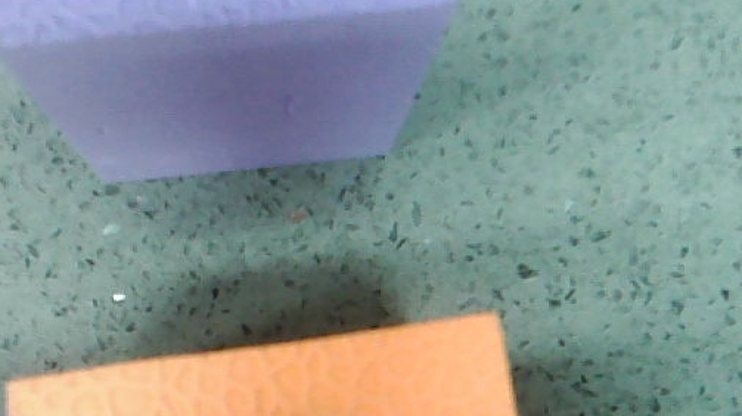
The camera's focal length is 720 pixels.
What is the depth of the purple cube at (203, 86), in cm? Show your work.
Actual size ≈ 6.0 cm
Opposite edges: (25, 86), (419, 86)
Apparent size = 419 - 25 = 394 px
Distance = focal length × actual size / apparent size = 720 × 6.0 / 394 = 11.0 cm
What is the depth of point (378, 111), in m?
0.13
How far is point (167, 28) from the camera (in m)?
0.09
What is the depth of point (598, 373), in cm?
14.7
